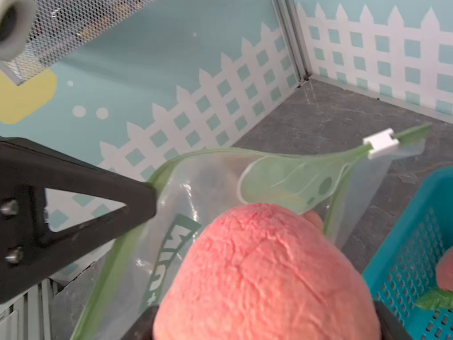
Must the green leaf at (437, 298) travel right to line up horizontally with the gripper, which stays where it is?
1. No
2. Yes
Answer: 1. No
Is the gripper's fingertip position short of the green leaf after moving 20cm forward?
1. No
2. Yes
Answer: 1. No
